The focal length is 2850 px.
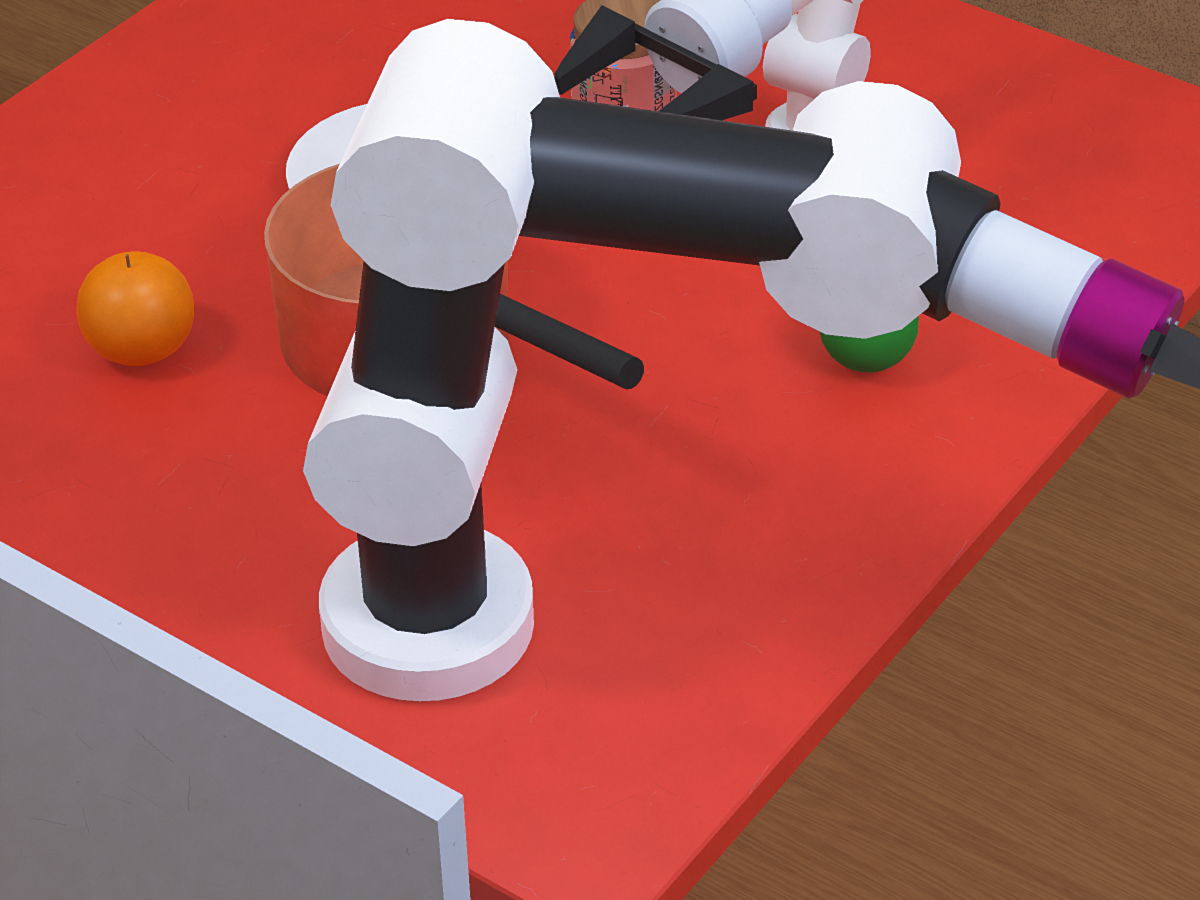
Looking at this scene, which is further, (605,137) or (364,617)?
(364,617)

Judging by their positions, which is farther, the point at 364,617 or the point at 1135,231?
the point at 1135,231

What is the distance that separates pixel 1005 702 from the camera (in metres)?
2.78

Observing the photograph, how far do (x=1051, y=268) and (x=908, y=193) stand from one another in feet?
0.30

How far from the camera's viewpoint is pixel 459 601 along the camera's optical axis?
5.806ft

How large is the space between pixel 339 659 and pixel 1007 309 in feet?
1.58

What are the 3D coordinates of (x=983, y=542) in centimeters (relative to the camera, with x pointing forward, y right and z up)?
(190.1, 25.6, -6.2)

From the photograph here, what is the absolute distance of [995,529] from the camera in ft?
6.27

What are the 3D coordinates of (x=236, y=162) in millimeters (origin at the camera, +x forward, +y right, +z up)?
(2208, -282, 223)

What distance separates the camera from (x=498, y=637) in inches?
69.84

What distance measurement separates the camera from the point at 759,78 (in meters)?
2.28

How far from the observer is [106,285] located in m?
1.98

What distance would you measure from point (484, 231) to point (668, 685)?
0.39 m

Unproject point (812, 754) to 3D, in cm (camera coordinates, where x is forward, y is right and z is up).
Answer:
(273.1, 20.4, -29.2)

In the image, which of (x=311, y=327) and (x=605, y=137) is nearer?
(x=605, y=137)

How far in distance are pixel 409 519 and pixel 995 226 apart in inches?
15.11

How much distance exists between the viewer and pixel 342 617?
1.79 meters

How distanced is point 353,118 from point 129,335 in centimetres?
32.9

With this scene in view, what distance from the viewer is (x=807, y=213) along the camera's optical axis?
1603 millimetres

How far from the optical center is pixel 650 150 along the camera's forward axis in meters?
1.57

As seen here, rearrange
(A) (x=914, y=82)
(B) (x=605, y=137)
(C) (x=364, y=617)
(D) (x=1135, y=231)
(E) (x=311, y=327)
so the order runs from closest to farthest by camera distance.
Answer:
(B) (x=605, y=137)
(C) (x=364, y=617)
(E) (x=311, y=327)
(D) (x=1135, y=231)
(A) (x=914, y=82)

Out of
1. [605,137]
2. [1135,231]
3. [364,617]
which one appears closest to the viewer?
[605,137]

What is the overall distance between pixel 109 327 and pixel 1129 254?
74.7 cm
